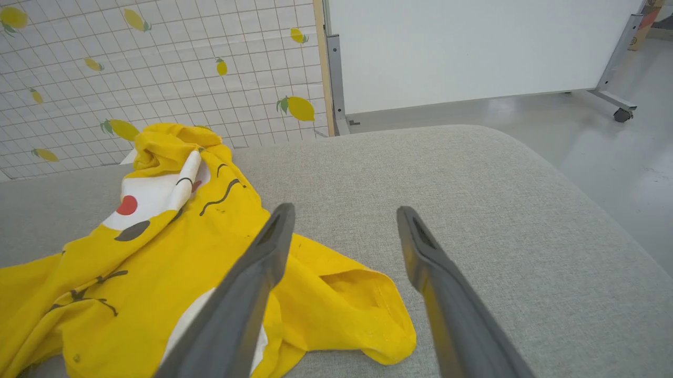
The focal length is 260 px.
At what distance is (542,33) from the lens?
889 mm

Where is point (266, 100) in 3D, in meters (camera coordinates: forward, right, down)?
(0.795, -0.217, -0.273)

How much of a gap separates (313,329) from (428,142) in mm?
300

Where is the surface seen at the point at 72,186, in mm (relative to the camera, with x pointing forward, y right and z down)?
(343, -367, -2)

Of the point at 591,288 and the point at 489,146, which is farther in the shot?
the point at 489,146

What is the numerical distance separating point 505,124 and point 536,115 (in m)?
0.16

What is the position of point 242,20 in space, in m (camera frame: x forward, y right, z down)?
(0.654, -0.244, -0.433)

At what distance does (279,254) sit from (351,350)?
121 millimetres

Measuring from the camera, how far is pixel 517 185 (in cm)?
30.1

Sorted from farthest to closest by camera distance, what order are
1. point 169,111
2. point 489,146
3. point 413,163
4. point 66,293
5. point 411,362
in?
1. point 169,111
2. point 489,146
3. point 413,163
4. point 66,293
5. point 411,362

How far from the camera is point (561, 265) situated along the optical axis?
0.724 ft

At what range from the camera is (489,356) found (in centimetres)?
5.3

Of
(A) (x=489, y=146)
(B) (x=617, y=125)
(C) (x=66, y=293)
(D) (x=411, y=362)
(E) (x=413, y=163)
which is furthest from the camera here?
(B) (x=617, y=125)

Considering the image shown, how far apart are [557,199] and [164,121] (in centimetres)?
98.4

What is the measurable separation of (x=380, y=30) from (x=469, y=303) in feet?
3.18

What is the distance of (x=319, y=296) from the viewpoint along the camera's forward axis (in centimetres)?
16.5

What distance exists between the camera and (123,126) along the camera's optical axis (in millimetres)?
811

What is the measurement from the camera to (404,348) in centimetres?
16.2

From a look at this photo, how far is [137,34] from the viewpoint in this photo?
651mm

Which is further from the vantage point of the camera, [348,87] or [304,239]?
[348,87]

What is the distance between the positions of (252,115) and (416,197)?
2.285 feet

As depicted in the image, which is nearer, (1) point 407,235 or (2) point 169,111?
(1) point 407,235

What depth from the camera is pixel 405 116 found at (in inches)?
42.35
